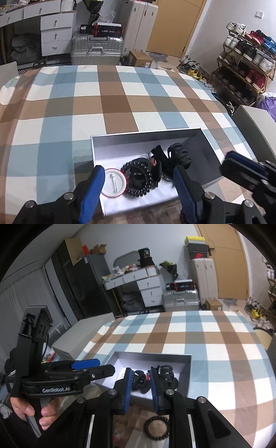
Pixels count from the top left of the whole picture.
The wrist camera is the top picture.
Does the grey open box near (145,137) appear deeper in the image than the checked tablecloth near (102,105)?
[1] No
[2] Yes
[1] No
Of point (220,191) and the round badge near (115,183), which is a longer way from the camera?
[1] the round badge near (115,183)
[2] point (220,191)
[2] point (220,191)
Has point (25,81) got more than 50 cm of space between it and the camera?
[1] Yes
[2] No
[2] No
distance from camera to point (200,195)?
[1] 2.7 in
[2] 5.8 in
[1] 2.7 in
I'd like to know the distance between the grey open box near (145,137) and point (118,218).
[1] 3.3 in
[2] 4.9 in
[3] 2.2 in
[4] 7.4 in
[2] 4.9 in
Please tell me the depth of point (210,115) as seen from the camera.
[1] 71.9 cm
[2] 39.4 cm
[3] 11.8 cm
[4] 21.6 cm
[2] 39.4 cm
